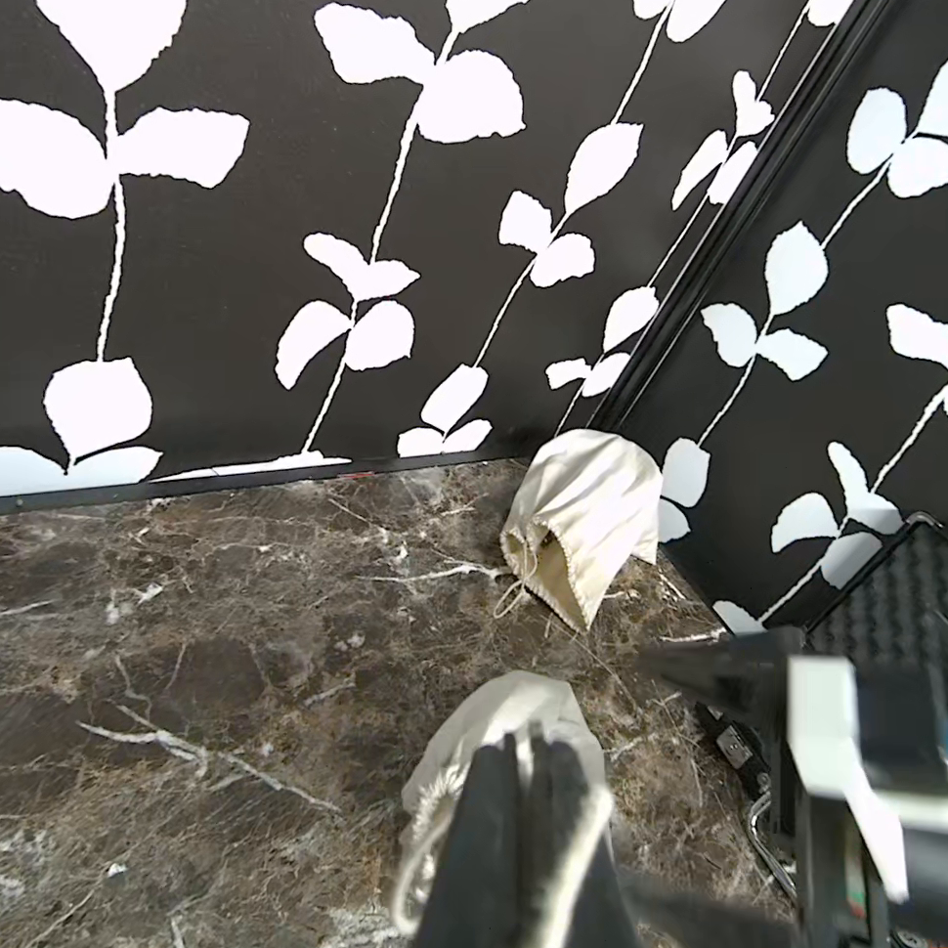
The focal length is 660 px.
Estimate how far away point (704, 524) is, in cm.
91.7
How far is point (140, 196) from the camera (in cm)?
44.1
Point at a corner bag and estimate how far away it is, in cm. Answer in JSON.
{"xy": [581, 518], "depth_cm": 69.6}
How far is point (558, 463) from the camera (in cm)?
77.7
